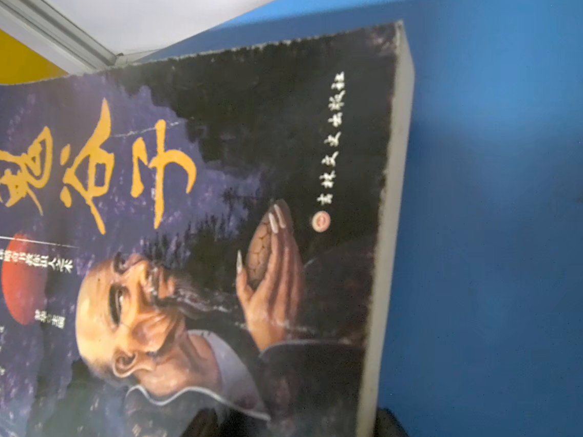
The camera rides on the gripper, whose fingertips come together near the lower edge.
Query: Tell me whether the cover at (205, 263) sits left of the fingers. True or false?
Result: true
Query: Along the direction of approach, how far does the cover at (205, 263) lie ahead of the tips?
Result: 1.0 in
